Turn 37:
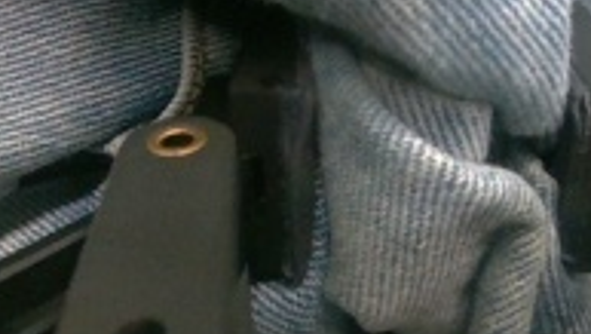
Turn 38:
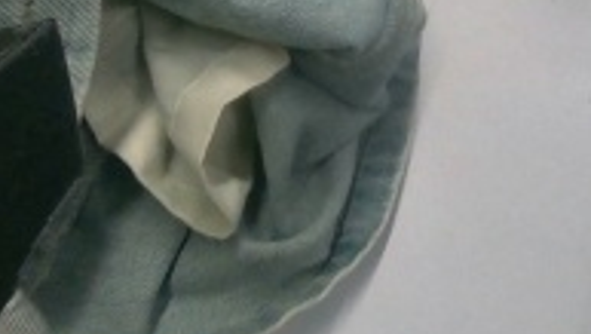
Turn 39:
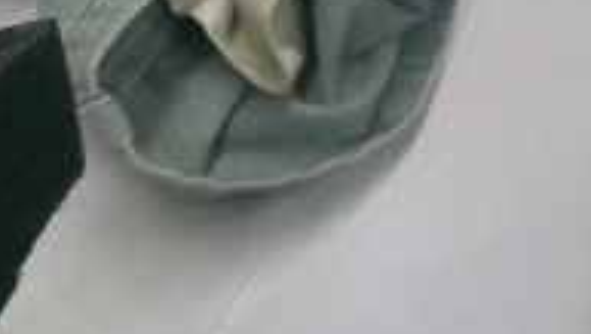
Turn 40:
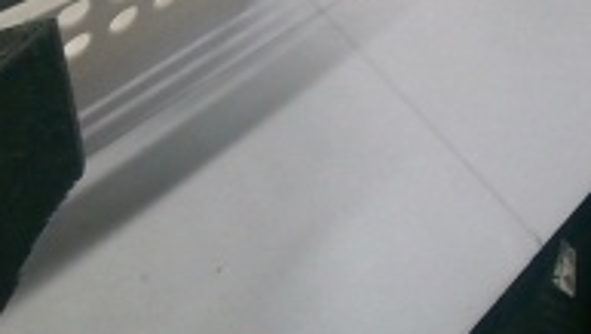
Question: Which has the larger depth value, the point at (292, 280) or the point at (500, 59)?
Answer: The point at (500, 59)

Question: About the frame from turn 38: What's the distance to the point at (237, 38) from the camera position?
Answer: 19 cm

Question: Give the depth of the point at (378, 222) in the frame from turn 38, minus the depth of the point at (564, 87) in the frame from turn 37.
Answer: 13 cm

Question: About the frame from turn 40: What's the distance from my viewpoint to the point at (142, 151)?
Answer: 19 cm

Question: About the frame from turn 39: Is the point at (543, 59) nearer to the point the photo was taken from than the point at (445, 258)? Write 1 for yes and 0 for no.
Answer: 0

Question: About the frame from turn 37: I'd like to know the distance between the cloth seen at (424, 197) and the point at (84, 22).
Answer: 5 cm

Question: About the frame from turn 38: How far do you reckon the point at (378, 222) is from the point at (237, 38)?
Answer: 7 cm

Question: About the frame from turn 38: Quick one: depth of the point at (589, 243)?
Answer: 23 cm

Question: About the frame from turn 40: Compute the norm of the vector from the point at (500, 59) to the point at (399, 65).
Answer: 4 cm

